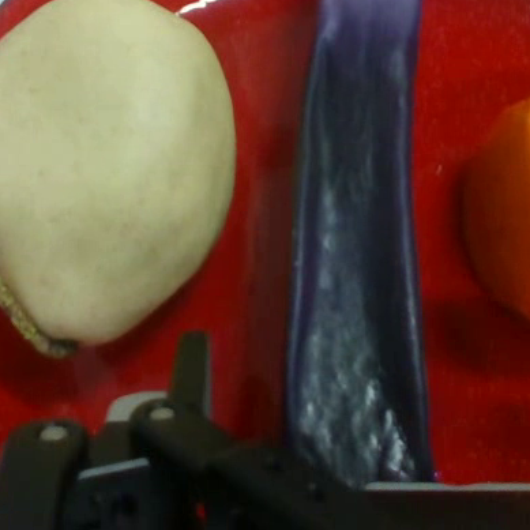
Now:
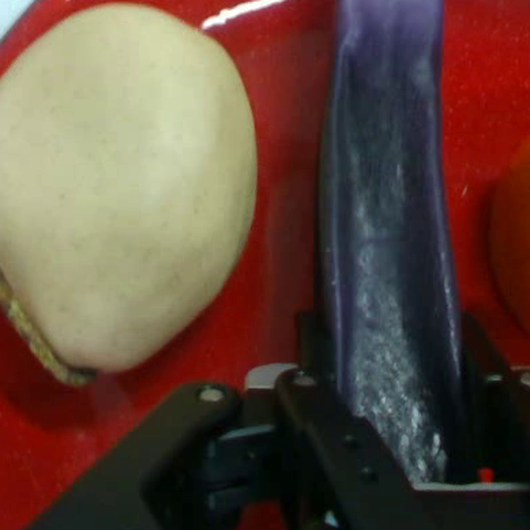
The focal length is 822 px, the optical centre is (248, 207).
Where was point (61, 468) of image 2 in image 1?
hidden
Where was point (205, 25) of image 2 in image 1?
[184, 10]
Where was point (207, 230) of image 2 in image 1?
[184, 206]
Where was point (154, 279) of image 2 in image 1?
[132, 254]
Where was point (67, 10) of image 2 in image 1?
out of view
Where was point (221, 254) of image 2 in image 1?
[199, 230]
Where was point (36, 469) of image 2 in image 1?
hidden
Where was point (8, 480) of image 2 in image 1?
out of view
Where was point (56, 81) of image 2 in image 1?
[36, 60]
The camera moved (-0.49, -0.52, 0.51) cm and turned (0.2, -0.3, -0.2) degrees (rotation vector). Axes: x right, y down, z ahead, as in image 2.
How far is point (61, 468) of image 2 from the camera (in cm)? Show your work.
Same point in image 1: hidden, so can't triangulate
Depth ≈ 22.1 cm
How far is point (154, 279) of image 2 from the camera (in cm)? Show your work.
Same point in image 1: (132, 254)
Lens distortion: small
Without the rotation = (132, 254) rotated by (-0.2, 0.3, 0.2) degrees = (136, 256)
Parallax in y = 256 − 279 = -23 px
Pixels from centre = 256 − 207 = 49 px
Depth = (focal length × move down − pixels from centre × move ahead) / parallax = (822 × (-0.52) − 49 × 0.51) / (-23) = (-427.44 − 24.99) / (-23) = -452.43 / (-23) = 19.7 cm
